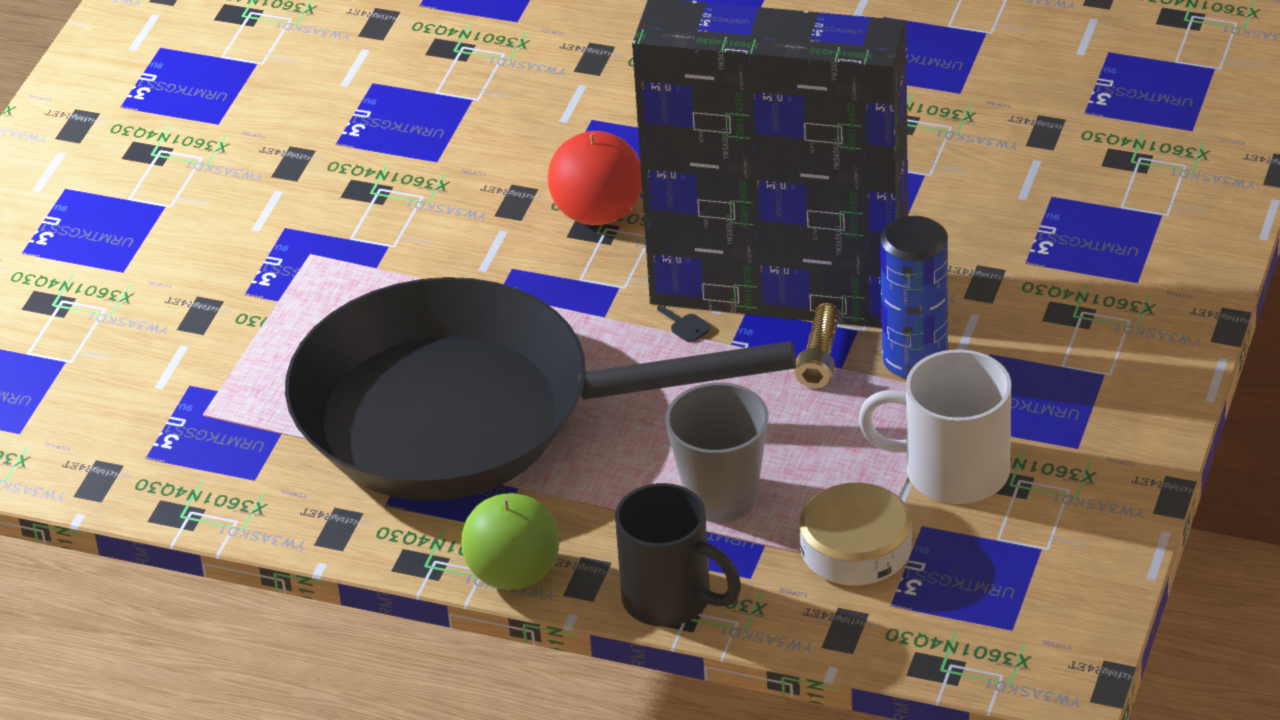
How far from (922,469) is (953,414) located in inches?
2.78

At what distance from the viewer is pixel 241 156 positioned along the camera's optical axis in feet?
11.294

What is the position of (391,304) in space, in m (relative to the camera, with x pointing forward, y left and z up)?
(3.233, 0.203, 0.045)

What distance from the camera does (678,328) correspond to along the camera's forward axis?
3.238 meters

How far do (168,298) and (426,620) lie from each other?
42.9cm

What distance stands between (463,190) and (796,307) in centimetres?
33.5

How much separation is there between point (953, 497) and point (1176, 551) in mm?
177

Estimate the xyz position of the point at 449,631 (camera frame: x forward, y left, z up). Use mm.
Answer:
(4199, 202, -288)

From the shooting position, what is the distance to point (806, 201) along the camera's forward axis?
315.7 cm

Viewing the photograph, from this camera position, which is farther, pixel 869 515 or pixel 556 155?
pixel 556 155

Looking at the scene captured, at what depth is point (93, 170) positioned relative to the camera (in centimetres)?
343.9

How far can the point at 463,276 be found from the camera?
3308 millimetres

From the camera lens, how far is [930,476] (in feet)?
10.053

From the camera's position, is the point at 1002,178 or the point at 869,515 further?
the point at 1002,178

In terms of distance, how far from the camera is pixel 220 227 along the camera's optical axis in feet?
11.064

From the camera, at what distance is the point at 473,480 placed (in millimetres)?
3076

